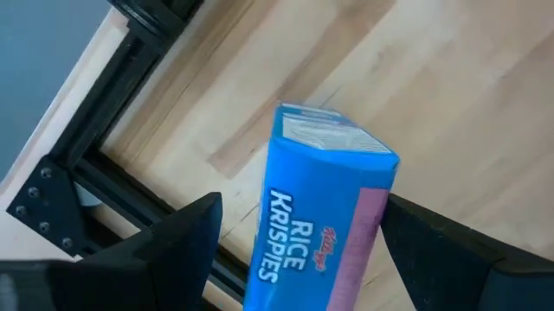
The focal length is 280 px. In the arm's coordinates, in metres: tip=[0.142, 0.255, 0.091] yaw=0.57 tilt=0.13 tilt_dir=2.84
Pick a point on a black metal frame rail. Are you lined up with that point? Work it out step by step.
Black metal frame rail: at (95, 187)
Spot straight below the gripper: (304, 206)
Error right in the picture ≈ -0.157 m
Error up in the picture ≈ -0.028 m (measured in the arm's xy plane; from this camera angle, the point appears above the landing spot)
Picture right, in the arm's axes = (cos(yaw), sin(yaw)) = (cos(0.57), sin(0.57)) = (0.842, 0.540)
Picture up, in the arm's axes = (-sin(yaw), cos(yaw)) = (-0.540, 0.842)
Move = error right × picture right + error up × picture up = -0.157 × (0.842, 0.540) + (-0.028) × (-0.540, 0.842) = (-0.117, -0.108) m
Goal = tip + move = (0.142, 0.255) + (-0.117, -0.108) = (0.025, 0.147) m
Length of the move = √((-0.117)² + (-0.108)²) = 0.159 m
Lined up (within 0.02 m)? 0.159 ≥ 0.02, so no
